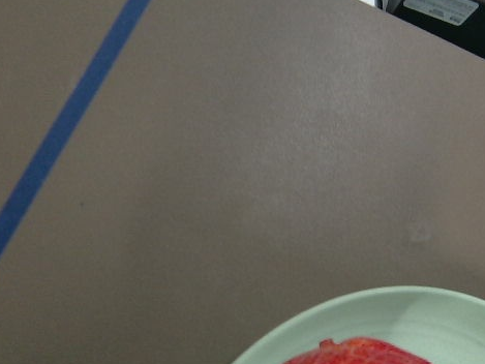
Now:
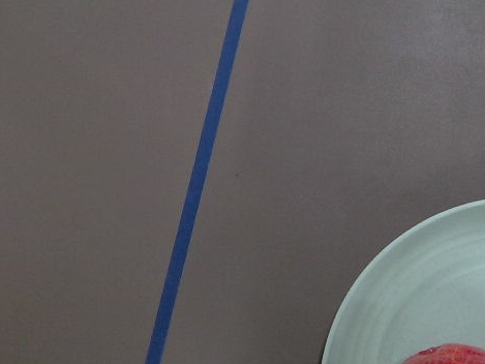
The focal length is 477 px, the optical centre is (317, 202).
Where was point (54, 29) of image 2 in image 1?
out of view
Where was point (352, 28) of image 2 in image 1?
[271, 64]
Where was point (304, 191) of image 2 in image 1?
[176, 241]
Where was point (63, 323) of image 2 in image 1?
out of view
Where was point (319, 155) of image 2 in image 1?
[204, 200]
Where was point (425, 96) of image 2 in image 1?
[340, 158]
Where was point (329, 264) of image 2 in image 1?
[191, 341]
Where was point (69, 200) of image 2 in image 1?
out of view
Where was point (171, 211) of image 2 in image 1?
out of view
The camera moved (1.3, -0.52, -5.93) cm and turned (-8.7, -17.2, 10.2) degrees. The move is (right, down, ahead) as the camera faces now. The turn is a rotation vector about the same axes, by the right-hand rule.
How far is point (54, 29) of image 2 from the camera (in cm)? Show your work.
Same point in image 1: out of view, so can't triangulate
Depth by eye ≈ 33.8 cm
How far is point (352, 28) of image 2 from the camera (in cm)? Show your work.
Same point in image 1: (271, 64)
Lens distortion: small
Corrected for the turn = (271, 64) rotated by (8.7, 17.2, -10.2) degrees = (384, -22)
Disparity in y = -22 − 28 = -50 px
Pixels from centre = -22 − 202 = -224 px
Depth = (focal length × move down − pixels from centre × move ahead) / disparity = (477 × (-0.52) − (-224) × (-5.93)) / (-50) = (-248.04 − 1328.32) / (-50) = -1576.36 / (-50) = 31.5 cm
